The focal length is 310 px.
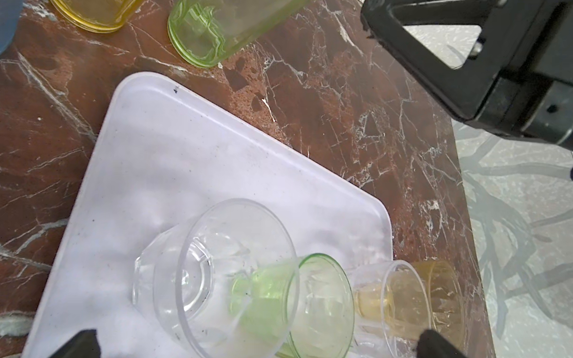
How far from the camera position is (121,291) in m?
0.206

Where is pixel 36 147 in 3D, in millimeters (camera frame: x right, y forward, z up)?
(-160, 188, 19)

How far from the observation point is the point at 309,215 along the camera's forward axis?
0.358m

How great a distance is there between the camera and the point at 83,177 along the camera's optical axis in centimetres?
20.4

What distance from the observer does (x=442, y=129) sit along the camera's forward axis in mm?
745

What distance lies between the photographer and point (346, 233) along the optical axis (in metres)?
0.401

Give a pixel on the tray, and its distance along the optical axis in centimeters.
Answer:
(183, 162), 25.8 centimeters

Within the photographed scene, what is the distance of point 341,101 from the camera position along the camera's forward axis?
0.463 meters

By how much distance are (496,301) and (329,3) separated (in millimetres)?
684

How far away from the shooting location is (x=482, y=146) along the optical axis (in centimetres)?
80.9

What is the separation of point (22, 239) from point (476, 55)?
0.258 meters

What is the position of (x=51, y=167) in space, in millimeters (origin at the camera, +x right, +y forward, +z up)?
(-153, 192, 7)

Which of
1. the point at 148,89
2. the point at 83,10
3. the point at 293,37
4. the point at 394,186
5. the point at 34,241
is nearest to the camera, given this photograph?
the point at 34,241

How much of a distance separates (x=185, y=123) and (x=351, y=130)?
10.68 inches

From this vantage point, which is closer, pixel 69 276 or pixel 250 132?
pixel 69 276

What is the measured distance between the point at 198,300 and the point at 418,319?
0.213 m

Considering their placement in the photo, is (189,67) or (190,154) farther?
(189,67)

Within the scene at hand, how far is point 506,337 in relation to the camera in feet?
2.350
